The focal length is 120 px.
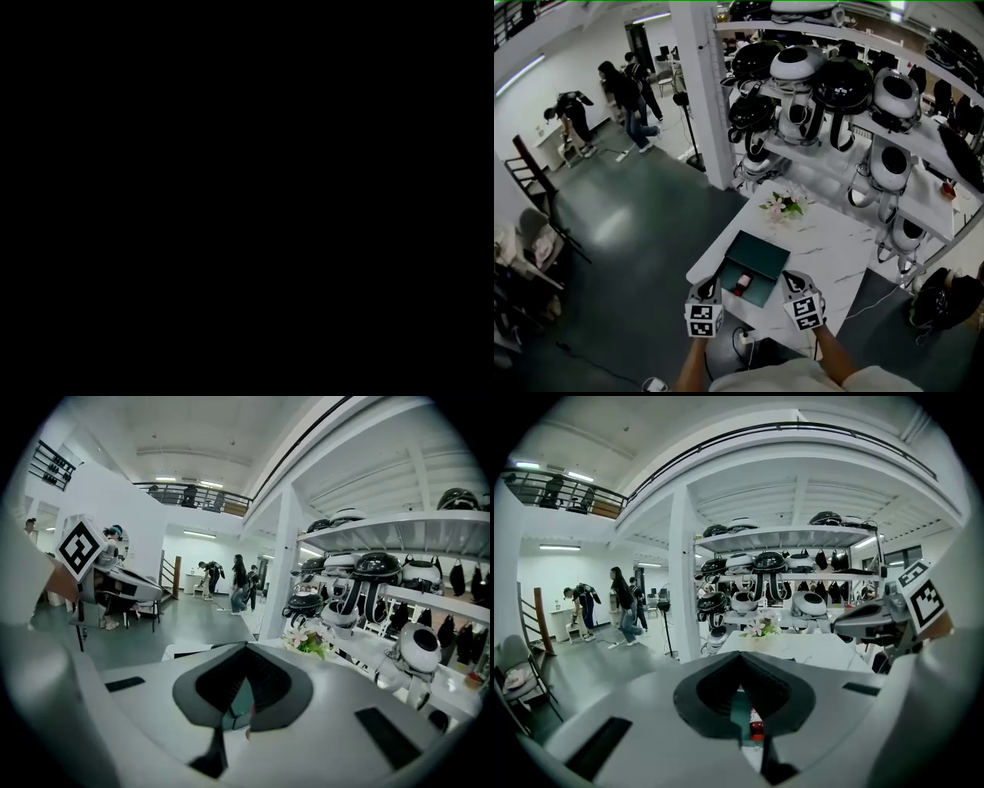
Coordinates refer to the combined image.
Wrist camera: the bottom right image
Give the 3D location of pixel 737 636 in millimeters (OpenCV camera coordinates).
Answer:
(-3, 278, 708)

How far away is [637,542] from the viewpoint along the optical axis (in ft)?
8.26

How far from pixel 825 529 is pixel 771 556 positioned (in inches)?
21.61

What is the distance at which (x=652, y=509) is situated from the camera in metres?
1.39

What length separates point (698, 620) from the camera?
1.14 metres

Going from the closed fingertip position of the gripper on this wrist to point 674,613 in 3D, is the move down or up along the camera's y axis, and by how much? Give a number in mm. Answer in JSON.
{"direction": "down", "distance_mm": 189}

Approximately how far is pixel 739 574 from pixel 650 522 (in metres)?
2.32

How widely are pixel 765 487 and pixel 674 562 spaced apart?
178.5 cm

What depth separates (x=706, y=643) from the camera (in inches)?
53.02

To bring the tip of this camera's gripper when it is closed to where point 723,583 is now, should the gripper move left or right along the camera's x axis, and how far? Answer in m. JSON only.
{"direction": "left", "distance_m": 0.248}

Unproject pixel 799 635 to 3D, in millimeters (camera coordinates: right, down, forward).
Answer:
(390, 276, 669)

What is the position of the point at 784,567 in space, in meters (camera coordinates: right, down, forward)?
(0.423, -0.231, 1.005)

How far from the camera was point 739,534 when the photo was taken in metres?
1.03

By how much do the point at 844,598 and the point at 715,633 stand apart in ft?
5.65

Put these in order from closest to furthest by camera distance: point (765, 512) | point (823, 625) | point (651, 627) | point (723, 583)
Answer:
point (823, 625) < point (723, 583) < point (765, 512) < point (651, 627)

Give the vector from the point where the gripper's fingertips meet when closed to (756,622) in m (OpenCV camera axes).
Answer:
(0.077, 0.089, 0.426)

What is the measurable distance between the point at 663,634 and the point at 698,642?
2.06 m

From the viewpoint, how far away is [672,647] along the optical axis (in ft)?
7.21

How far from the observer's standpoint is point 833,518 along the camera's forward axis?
78.9 cm

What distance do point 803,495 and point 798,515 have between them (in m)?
0.59

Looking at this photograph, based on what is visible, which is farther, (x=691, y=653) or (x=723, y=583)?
(x=723, y=583)

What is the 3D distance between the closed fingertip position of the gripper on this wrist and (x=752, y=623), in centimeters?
44.4

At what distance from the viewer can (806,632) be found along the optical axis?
87.3 centimetres

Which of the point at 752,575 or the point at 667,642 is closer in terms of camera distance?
the point at 752,575

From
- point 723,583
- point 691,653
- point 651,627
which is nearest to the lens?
point 691,653

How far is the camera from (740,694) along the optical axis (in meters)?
0.26

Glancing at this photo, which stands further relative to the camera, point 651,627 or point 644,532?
point 651,627
